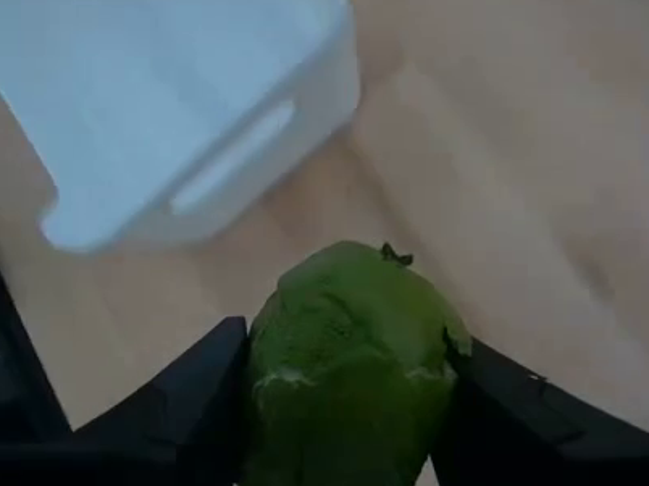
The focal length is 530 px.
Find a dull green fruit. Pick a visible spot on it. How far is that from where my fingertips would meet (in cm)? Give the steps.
Where the fingertips would meet: at (335, 336), depth ≈ 10.9 cm
Dull green fruit: at (349, 372), depth ≈ 7.9 cm
Ahead = object depth - fingertip depth = 7.9 - 10.9 = -3.0 cm
Right of the fingertips ≈ -0.1 cm
Down from the fingertips ≈ 0.0 cm
Total distance = sqrt(ahead^2 + right^2 + down^2) = sqrt((-3.0)^2 + (-0.1)^2 + 0.0^2) = 3.0 cm
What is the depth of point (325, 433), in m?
0.081
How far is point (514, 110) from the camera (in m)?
0.215
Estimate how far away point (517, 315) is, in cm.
20.8
